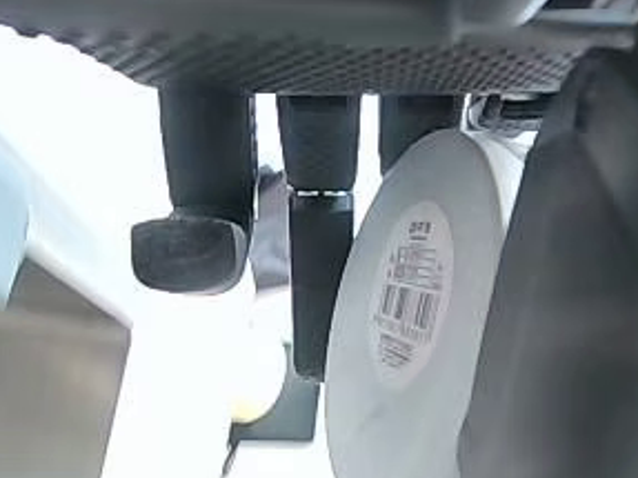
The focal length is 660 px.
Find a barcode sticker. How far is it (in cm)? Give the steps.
Location: (412, 290)
Edge pixels: (398, 382), (428, 202)
Size in the image = √((428 - 398)² + (382 - 202)²) = 182 px
Physical size ≈ 2.6 cm
Depth = focal length × physical size / size in the image = 660 × 2.6 / 182 = 9.4 cm
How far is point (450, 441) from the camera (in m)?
0.08
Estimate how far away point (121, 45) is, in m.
0.07
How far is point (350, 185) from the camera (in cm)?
15.4
